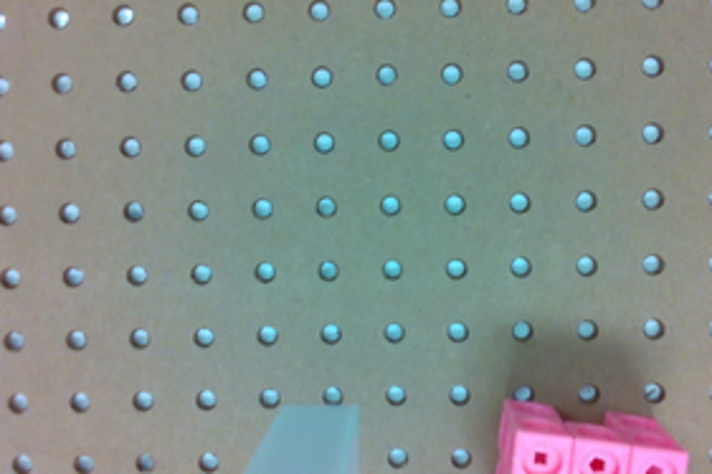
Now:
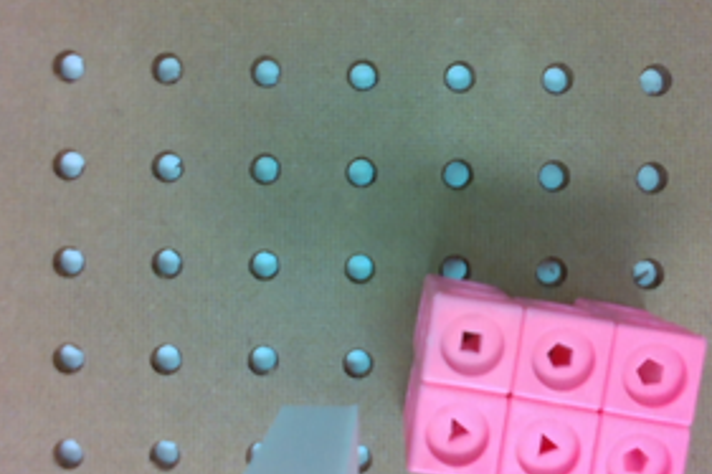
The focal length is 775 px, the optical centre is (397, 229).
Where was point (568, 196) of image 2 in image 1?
[598, 343]
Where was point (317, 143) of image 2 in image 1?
[428, 314]
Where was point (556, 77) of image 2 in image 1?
[585, 262]
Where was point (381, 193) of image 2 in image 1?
[471, 346]
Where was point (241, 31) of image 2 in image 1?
[376, 244]
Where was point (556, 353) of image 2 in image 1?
[594, 463]
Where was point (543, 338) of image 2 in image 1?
[586, 455]
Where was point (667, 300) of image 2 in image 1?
[668, 410]
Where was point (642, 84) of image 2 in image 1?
[644, 266]
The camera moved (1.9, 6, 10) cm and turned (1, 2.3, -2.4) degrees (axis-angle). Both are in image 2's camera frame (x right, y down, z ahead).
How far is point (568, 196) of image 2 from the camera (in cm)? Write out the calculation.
Match in image 1: (598, 343)
Lens distortion: small
Corrected for the turn = (598, 343) rotated by (-1, -2.3, 2.4) degrees = (560, 363)
Shift in y = 363 - 196 = 167 px
Pixels from centre = 363 - 229 = 134 px
Depth = (focal length × move down - pixels from centre × move ahead) / shift = (775 × 6 - 134 × 10) / 167 = (4650 - 1340) / 167 = 3310 / 167 = 19.8 cm
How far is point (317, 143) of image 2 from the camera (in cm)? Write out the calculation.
Match in image 1: (428, 314)
Lens distortion: small
Corrected for the turn = (428, 314) rotated by (-1, -2.3, 2.4) degrees = (393, 328)
Shift in y = 328 - 143 = 185 px
Pixels from centre = 328 - 229 = 99 px
Depth = (focal length × move down - pixels from centre × move ahead) / shift = (775 × 6 - 99 × 10) / 185 = (4650 - 990) / 185 = 3660 / 185 = 19.8 cm
